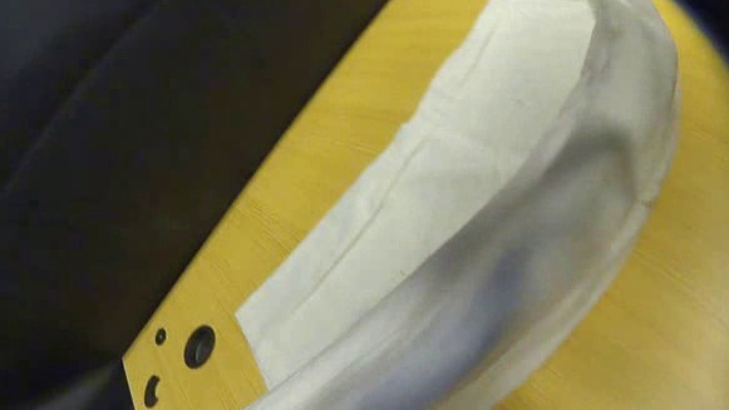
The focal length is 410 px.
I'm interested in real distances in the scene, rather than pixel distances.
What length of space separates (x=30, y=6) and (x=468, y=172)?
40.1 cm

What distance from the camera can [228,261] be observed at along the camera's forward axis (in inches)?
18.61

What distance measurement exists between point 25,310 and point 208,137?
32.0cm

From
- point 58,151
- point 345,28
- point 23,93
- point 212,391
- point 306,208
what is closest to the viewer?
point 23,93

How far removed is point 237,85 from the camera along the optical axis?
0.439 metres

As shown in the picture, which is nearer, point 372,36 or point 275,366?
point 275,366

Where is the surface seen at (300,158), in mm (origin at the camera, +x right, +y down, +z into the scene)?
(-79, -67, 513)

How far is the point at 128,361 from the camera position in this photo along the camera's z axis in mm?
466

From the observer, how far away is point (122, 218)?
0.386 m

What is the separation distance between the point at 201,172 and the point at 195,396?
0.988 ft

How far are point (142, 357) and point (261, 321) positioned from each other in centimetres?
23.8

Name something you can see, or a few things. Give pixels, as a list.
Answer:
- white trousers [466, 243]

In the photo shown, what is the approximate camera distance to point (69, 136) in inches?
11.80

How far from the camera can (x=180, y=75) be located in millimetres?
372

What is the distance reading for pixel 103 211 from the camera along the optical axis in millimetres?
362

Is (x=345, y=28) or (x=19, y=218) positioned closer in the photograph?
(x=19, y=218)

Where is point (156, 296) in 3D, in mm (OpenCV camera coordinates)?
(-282, 140, 480)

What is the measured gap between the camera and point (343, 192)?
17.12 inches
